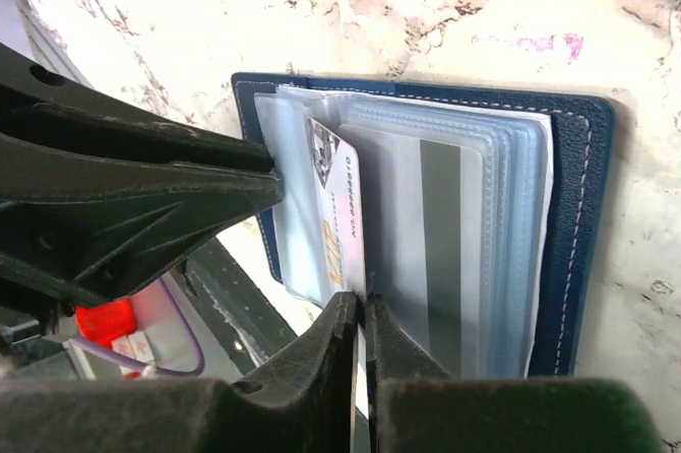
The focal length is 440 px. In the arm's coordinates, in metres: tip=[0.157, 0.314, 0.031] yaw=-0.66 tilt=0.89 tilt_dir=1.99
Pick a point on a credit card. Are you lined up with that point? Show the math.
Credit card: pixel (334, 154)
Spot straight below the gripper: (399, 282)
Error right in the image: about -0.014 m
Error up in the image: about 0.047 m
Image right, in the arm's axes = (cos(yaw), sin(yaw)) = (cos(-0.66), sin(-0.66)) = (0.790, -0.613)
Image up, in the arm's axes = (-sin(yaw), cos(yaw)) = (0.613, 0.790)
Move = error right * image right + error up * image up = -0.014 * (0.790, -0.613) + 0.047 * (0.613, 0.790) = (0.018, 0.046) m
Target = tip + move = (0.157, 0.314) + (0.018, 0.046) = (0.175, 0.360) m
Length of the move = sqrt(0.018^2 + 0.046^2) = 0.049 m
Lined up (within 0.02 m)? 0.049 >= 0.02, so no
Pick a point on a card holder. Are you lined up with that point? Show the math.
Card holder: pixel (582, 114)
Spot straight below the gripper: (399, 282)
Error right in the image: about 0.056 m
Error up in the image: about 0.069 m
Image right, in the arm's axes = (cos(yaw), sin(yaw)) = (cos(-0.66), sin(-0.66)) = (0.790, -0.613)
Image up, in the arm's axes = (-sin(yaw), cos(yaw)) = (0.613, 0.790)
Move = error right * image right + error up * image up = 0.056 * (0.790, -0.613) + 0.069 * (0.613, 0.790) = (0.087, 0.020) m
Target = tip + move = (0.157, 0.314) + (0.087, 0.020) = (0.244, 0.334) m
Length of the move = sqrt(0.087^2 + 0.020^2) = 0.089 m
Lined up (within 0.02 m)? 0.089 >= 0.02, so no
